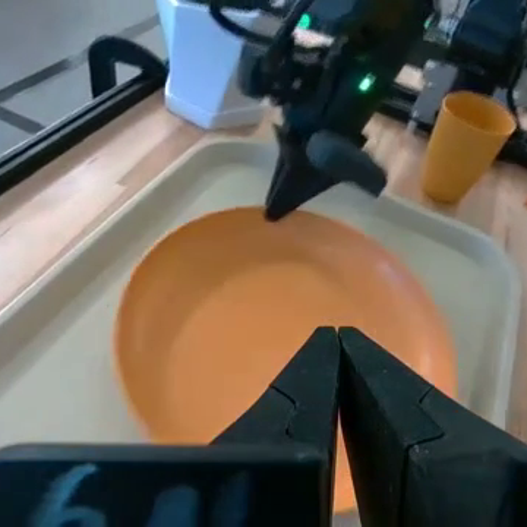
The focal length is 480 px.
Would the cup mostly fit inside a crop of the image's right half?
1. yes
2. no
1
With the gripper at the image centre, which of its sides is less likely to bump the cup, left or right?
1. left
2. right
1
